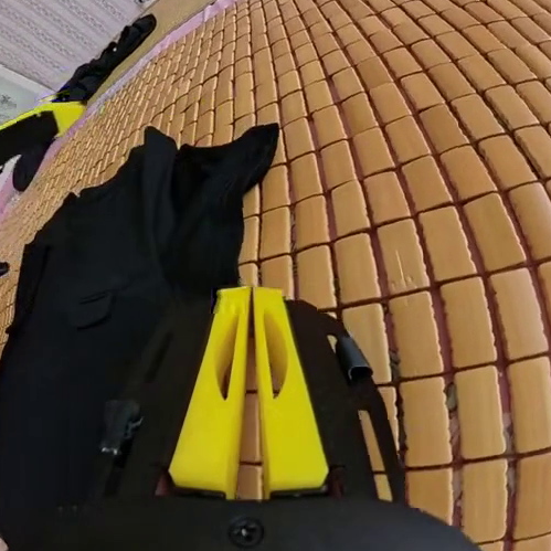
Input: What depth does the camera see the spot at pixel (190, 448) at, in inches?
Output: The distance from the camera to the spot at pixel (190, 448) is 2.3 in.
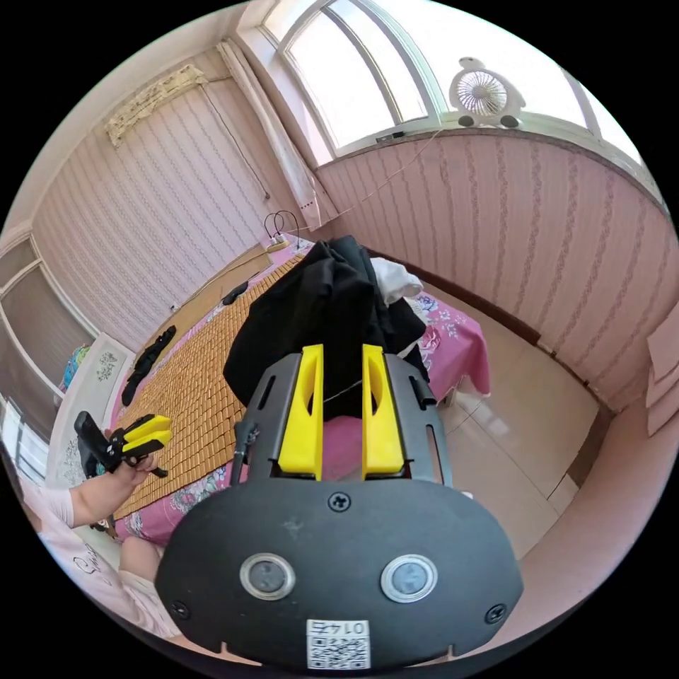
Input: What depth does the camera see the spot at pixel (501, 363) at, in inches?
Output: The distance from the camera to the spot at pixel (501, 363) is 30.2 in.
